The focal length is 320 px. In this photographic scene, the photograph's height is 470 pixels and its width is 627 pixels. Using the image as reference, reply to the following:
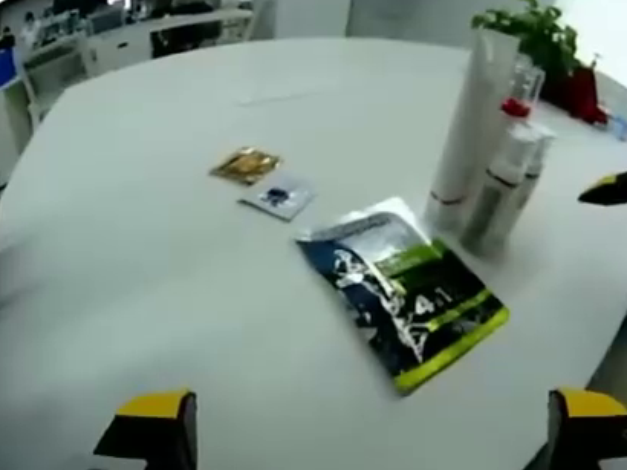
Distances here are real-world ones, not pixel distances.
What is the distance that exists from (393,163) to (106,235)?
1.103 feet

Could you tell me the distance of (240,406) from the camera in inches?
6.93

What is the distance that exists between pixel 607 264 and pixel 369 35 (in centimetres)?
362.0

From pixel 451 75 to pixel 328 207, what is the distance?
75.8 centimetres

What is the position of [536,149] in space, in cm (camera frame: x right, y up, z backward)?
(17.7, 7.3, -21.2)

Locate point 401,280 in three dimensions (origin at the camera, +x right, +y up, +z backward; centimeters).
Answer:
(6.7, -3.5, -24.3)

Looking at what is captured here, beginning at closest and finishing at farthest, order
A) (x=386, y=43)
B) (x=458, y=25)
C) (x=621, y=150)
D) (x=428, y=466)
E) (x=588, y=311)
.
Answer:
(x=428, y=466) → (x=588, y=311) → (x=621, y=150) → (x=386, y=43) → (x=458, y=25)

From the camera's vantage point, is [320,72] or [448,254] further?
[320,72]

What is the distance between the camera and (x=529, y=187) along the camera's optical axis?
23.7 centimetres

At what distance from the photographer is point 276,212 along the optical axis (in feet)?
1.002

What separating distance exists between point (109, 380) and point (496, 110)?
358 mm

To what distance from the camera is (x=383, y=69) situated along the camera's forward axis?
0.740 m

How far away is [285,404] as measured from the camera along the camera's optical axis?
178mm

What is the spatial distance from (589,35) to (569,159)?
79.94 inches

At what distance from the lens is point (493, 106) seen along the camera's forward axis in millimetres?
215

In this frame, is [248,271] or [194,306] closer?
[194,306]

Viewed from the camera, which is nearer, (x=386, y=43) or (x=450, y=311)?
(x=450, y=311)

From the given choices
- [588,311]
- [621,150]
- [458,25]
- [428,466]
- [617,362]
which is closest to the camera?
[428,466]

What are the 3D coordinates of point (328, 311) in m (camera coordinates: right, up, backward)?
(0.010, -0.054, -0.228)

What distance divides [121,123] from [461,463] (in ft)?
2.068

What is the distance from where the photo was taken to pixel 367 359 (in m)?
0.201

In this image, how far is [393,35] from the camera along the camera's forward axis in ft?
9.309

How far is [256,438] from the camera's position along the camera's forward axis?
0.529ft
